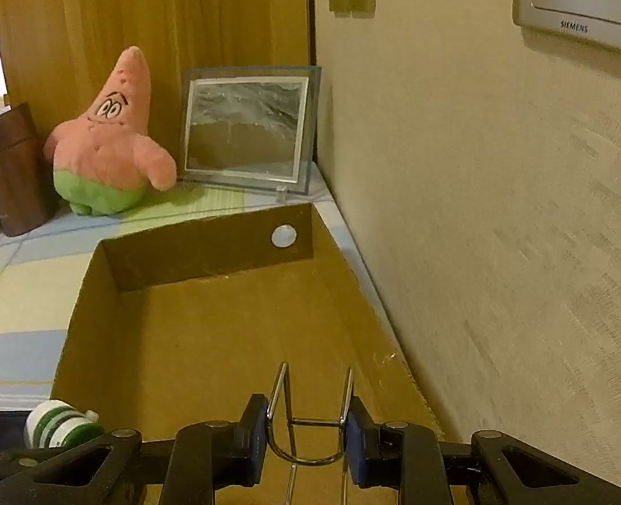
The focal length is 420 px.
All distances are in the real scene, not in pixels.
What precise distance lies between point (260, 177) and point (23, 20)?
475 mm

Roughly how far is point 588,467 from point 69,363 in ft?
0.98

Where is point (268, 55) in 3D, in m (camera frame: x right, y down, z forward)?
(-0.062, -0.301, 0.600)

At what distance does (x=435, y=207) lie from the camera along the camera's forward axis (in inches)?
10.30

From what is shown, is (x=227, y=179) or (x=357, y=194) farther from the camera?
(x=227, y=179)

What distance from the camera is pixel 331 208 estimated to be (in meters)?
0.55

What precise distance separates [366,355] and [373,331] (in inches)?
1.25

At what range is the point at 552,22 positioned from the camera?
116 mm

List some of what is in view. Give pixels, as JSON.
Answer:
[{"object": "bent wire stand", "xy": [309, 423]}]

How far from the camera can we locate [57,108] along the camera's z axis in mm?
571

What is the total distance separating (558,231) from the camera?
14.3 cm

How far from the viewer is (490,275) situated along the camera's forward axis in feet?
0.65

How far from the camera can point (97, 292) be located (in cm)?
34.0

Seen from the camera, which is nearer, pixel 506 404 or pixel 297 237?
pixel 506 404

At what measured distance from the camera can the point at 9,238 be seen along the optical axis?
54.6cm

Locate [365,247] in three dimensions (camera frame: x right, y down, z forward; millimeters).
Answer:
(57, -5, 445)

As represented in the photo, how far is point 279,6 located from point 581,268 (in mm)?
587
